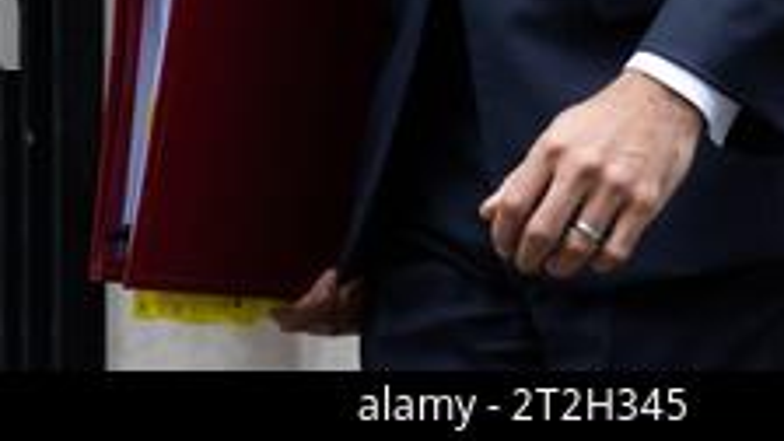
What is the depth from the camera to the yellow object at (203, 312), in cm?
939.8
